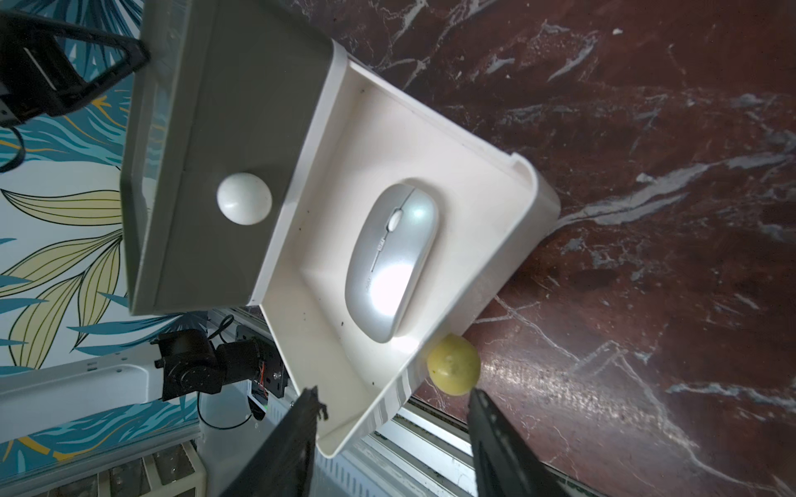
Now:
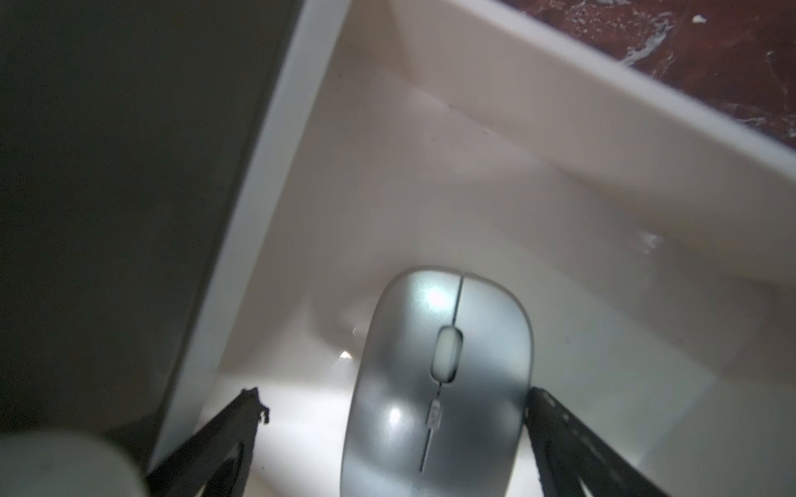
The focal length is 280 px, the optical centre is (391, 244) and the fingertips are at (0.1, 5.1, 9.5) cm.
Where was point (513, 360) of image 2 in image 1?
[423, 216]
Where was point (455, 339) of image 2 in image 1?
[400, 214]
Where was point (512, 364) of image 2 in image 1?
[423, 218]
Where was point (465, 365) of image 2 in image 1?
[402, 222]
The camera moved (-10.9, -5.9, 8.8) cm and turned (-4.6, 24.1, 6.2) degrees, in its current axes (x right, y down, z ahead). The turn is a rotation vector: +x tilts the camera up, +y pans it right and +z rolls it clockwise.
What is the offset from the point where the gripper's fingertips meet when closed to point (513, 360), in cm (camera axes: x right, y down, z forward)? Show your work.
Same point in image 1: (423, 216)
Lens distortion: small
Corrected for the turn = (423, 216) rotated by (4.6, -24.1, -6.2) degrees = (297, 194)
Disparity in x = 297 - 513 = -216 px
Pixels from centre = 297 - 391 = -94 px
Depth = (focal length × move right - pixels from centre × move ahead) / disparity = (280 × (-10.9) - (-94) × 8.8) / (-216) = (-3052 - (-827.2)) / (-216) = -2224.8 / (-216) = 10.3 cm
Right of the camera ≈ 4.5 cm
Down from the camera ≈ 4.0 cm
Offset = (right, down, depth) - fingertips = (4.5, 4.0, 10.3) - (0.1, 5.1, 9.5) = (4.4, -1.1, 0.8) cm
Between the fingers? maybe
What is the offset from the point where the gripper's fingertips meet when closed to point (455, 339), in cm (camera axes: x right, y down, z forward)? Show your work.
Same point in image 1: (400, 214)
Lens distortion: small
Corrected for the turn = (400, 214) rotated by (4.6, -24.1, -6.2) degrees = (271, 193)
Disparity in x = 271 - 455 = -184 px
Pixels from centre = 271 - 391 = -120 px
Depth = (focal length × move right - pixels from centre × move ahead) / disparity = (280 × (-10.9) - (-120) × 8.8) / (-184) = (-3052 - (-1056)) / (-184) = -1996 / (-184) = 10.8 cm
Right of the camera ≈ 2.5 cm
Down from the camera ≈ 3.4 cm
Offset = (right, down, depth) - fingertips = (2.5, 3.4, 10.8) - (0.1, 5.1, 9.5) = (2.4, -1.7, 1.3) cm
Between the fingers? no
